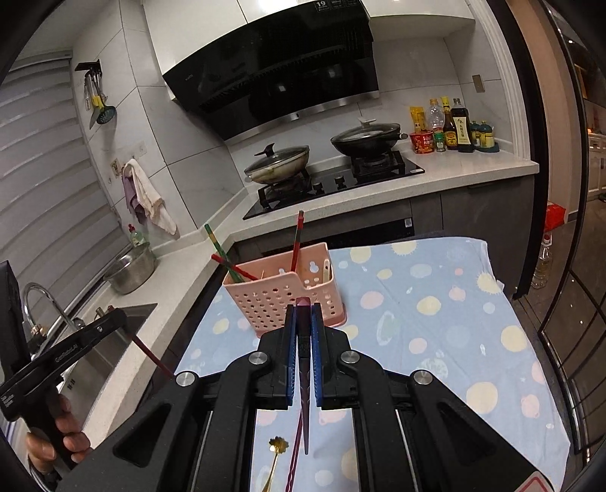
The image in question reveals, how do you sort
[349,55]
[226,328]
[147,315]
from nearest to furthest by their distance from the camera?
[226,328] < [147,315] < [349,55]

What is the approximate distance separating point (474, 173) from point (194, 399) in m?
0.912

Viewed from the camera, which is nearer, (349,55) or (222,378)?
(222,378)

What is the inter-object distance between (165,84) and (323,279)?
1122mm

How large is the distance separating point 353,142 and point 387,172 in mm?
183

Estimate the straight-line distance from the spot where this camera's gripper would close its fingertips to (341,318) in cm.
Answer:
30.6

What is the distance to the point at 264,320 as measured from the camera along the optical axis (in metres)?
0.420

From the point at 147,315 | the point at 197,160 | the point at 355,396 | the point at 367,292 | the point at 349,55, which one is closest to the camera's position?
the point at 355,396

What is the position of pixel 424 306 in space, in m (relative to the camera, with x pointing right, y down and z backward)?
(0.217, 0.094, -0.378)

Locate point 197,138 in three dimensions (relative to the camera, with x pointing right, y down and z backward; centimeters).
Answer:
(-52.7, -57.1, -96.6)

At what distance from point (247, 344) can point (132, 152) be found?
91.0 centimetres

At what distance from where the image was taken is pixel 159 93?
699 mm

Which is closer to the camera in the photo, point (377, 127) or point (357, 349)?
point (357, 349)

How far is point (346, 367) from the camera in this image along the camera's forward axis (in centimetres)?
7.0

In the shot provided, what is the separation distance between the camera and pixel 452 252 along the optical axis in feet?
1.508

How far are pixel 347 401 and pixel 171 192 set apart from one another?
979 mm

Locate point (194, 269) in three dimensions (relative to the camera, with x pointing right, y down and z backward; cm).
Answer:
(-35.9, 4.8, -71.1)

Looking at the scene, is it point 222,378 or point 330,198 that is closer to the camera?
point 222,378

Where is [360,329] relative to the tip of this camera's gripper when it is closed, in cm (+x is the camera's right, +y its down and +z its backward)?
(9.7, 9.5, -26.2)

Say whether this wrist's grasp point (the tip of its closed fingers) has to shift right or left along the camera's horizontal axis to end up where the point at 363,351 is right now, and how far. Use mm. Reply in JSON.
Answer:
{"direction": "right", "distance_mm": 94}

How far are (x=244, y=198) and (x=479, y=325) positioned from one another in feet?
4.236

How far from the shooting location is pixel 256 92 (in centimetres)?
92.3

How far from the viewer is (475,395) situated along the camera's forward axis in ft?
0.689

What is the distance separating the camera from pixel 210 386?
6.3 centimetres

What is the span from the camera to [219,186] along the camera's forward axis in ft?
3.661

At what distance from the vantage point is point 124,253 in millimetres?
923

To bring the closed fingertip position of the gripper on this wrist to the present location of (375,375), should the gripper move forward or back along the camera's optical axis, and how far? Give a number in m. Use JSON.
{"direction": "back", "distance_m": 0.066}
